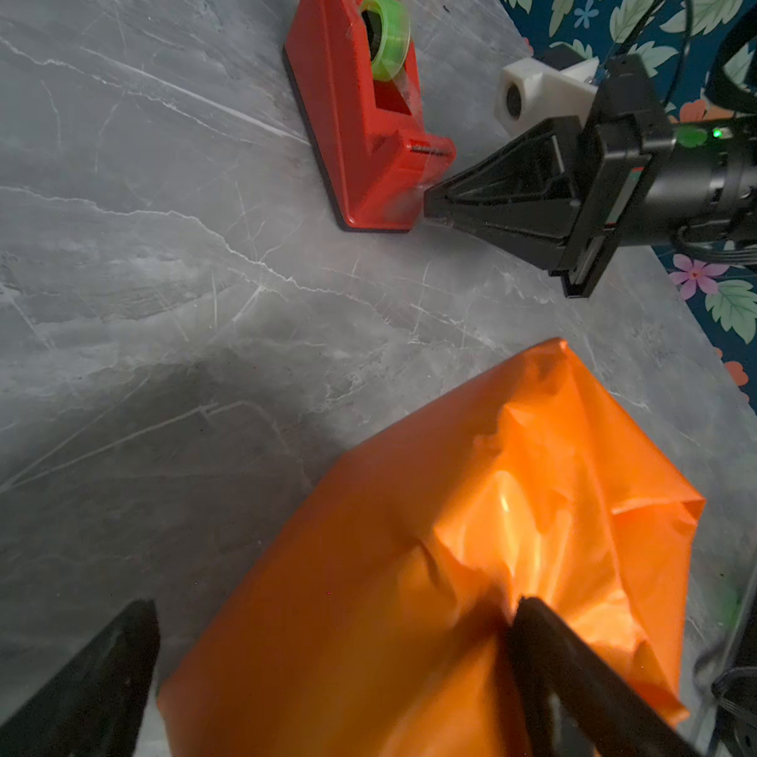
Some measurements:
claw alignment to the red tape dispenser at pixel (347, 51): right by 0.00 m; up by 0.14 m
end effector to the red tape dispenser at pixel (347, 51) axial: 0.25 m
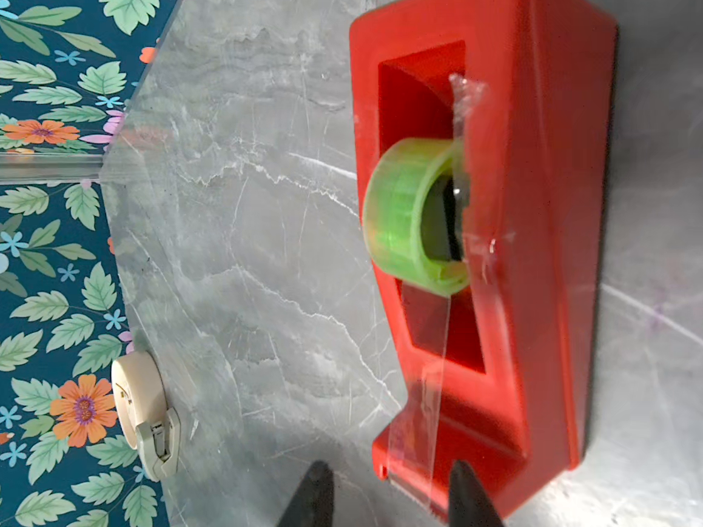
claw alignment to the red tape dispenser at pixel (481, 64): right by 0.02 m; up by 0.08 m
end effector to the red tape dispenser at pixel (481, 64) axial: 0.04 m
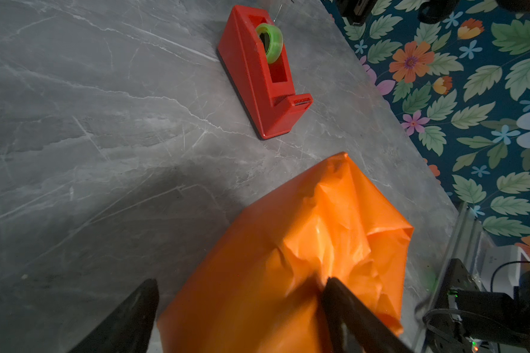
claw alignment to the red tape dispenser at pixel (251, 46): right by 0.01 m; up by 0.11 m
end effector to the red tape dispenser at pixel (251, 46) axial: 0.22 m
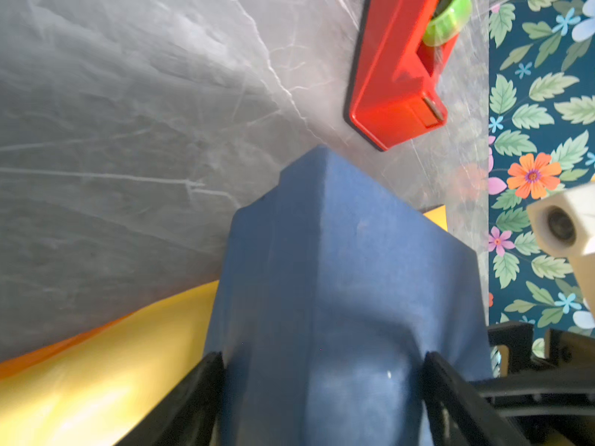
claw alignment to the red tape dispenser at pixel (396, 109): right by 0.05 m; up by 0.08 m
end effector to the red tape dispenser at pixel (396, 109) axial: 0.15 m
